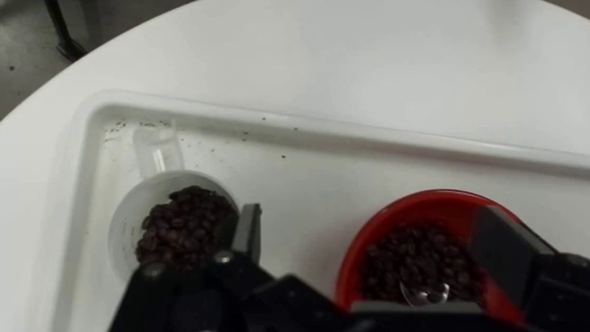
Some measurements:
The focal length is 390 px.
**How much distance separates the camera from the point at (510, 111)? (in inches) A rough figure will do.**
14 in.

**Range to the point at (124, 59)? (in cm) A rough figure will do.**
It's about 34 cm away.

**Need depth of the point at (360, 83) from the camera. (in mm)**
I'd say 350 mm.

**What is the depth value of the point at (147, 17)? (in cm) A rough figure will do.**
About 114 cm from the camera.

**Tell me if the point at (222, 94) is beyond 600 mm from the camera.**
no

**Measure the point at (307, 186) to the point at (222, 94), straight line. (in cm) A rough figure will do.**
Estimated: 11 cm.

